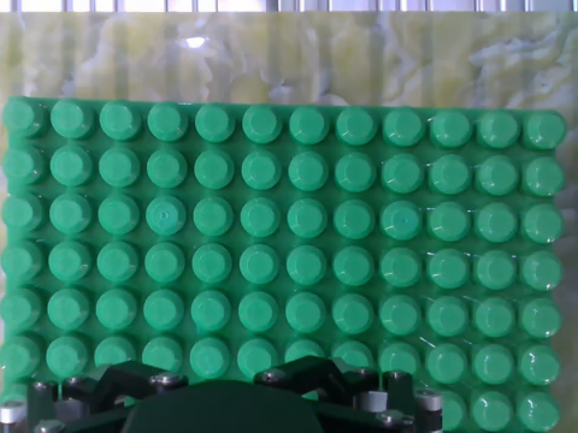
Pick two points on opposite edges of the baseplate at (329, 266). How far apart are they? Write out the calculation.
Physical size ~ 37.4 cm
Edges: (1, 258), (561, 272)
Apparent size = sqrt((561 - 1)**2 + (272 - 258)**2) = 560 px
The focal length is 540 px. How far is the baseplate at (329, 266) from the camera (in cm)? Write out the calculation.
Distance = focal length * physical size / apparent size = 540 * 37.4 / 560 = 36.1 cm
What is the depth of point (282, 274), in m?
0.370
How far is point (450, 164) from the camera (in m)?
0.368
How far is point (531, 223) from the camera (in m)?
0.369
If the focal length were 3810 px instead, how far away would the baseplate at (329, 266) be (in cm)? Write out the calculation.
Distance = focal length * physical size / apparent size = 3810 * 37.4 / 560 = 254.5 cm
